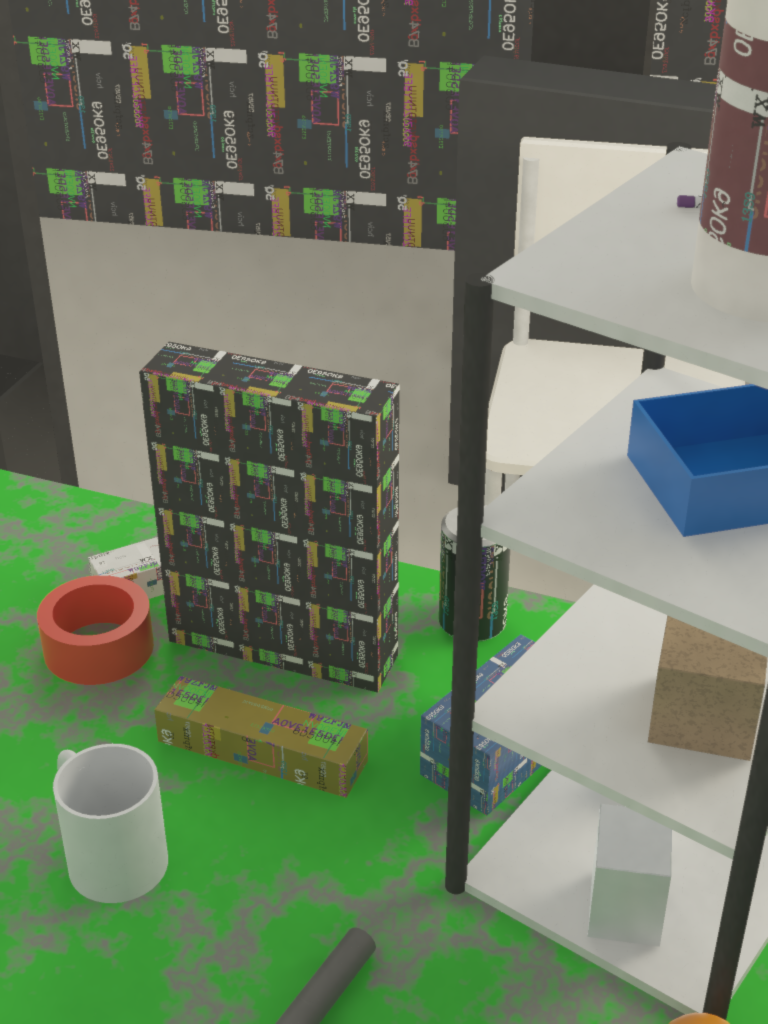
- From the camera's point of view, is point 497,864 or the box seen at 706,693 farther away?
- Point 497,864
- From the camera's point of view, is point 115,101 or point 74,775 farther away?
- Point 115,101
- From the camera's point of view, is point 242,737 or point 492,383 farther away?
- Point 492,383
